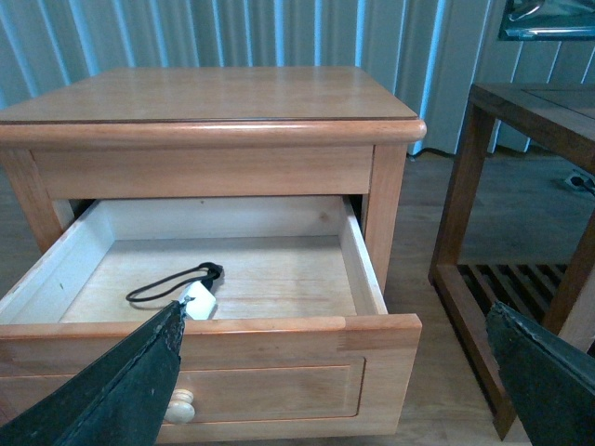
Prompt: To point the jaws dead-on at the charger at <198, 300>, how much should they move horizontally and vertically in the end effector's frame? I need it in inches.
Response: 4.7 in left and 8.2 in down.

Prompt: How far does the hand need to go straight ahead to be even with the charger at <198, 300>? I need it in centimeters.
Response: Approx. 24.1 cm.

